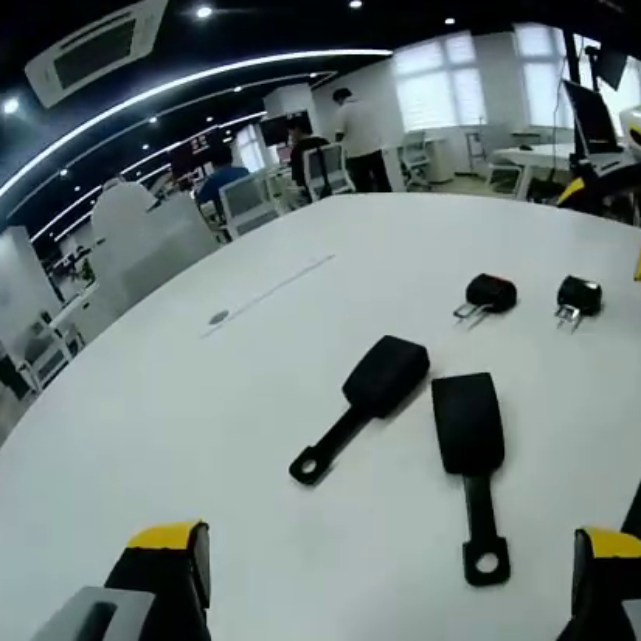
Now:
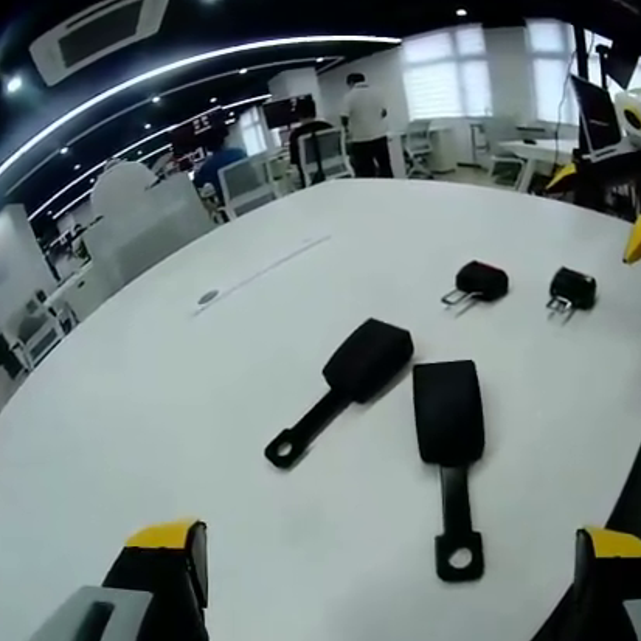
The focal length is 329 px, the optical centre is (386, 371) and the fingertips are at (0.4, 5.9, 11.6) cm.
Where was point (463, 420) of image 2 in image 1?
[483, 431]
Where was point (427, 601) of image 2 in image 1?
[453, 606]
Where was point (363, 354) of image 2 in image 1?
[381, 371]
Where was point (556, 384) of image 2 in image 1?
[569, 391]
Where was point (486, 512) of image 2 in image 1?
[509, 518]
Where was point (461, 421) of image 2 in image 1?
[481, 432]
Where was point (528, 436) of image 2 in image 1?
[544, 443]
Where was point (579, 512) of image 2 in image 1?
[597, 513]
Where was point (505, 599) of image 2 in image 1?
[529, 601]
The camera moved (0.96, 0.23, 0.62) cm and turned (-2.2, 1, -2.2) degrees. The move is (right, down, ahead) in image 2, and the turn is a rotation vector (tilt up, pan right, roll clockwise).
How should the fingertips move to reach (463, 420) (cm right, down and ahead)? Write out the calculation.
In image 1: (483, 431)
Lens distortion: too large to triangulate
Depth ≈ 20.7 cm
Right of the camera = (x − centre x) × depth / focal length = (463 − 386) × 20.7 / 329 = 4.8 cm
Down from the camera = (y − centre y) × depth / focal length = (420 − 371) × 20.7 / 329 = 3.1 cm
Offset = (right, down, depth) − fingertips = (4.8, 3.1, 20.7) − (0.4, 5.9, 11.6) = (4.4, -2.8, 9.1) cm
If I closed now, would that point be between the fingertips? no
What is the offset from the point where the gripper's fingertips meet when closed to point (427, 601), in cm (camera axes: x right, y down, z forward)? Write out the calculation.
In image 1: (453, 606)
Lens distortion: too large to triangulate
Depth ≈ 15.0 cm
Right of the camera ≈ 2.3 cm
Down from the camera ≈ 12.8 cm
Offset = (right, down, depth) − fingertips = (2.3, 12.8, 15.0) − (0.4, 5.9, 11.6) = (1.9, 6.9, 3.4) cm
If I closed now, would that point be between the fingertips? no
